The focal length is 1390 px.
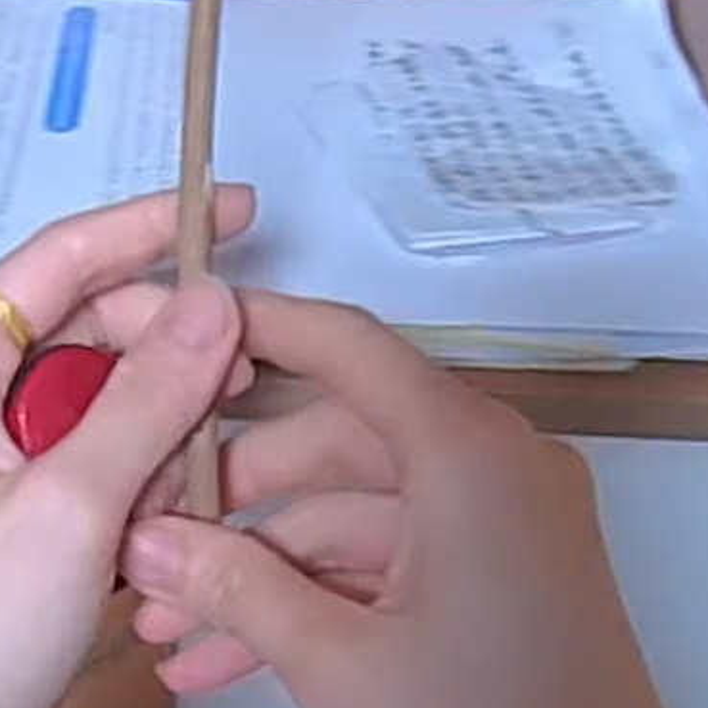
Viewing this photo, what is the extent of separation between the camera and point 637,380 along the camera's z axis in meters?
0.402

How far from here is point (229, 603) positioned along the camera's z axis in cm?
27.9

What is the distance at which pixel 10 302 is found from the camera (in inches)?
11.06

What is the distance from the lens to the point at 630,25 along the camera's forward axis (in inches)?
20.98

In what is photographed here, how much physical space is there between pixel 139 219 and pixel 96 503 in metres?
0.069

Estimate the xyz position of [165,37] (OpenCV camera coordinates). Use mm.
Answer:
(-69, -115, 500)

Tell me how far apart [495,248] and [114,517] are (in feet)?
0.583

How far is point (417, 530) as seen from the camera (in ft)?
0.868

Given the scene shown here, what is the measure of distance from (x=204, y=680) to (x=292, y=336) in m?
0.078

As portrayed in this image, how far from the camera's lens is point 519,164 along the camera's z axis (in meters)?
0.434

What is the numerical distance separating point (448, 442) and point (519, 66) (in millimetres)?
247

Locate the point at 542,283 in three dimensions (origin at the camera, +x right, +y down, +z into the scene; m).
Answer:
(0.052, -0.020, 0.397)

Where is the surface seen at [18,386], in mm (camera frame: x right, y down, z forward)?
(-69, 7, 281)

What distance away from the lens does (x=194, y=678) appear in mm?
304

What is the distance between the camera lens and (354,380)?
283mm

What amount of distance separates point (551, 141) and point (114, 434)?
227mm

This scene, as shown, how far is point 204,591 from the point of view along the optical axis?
0.283m

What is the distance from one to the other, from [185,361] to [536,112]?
218mm
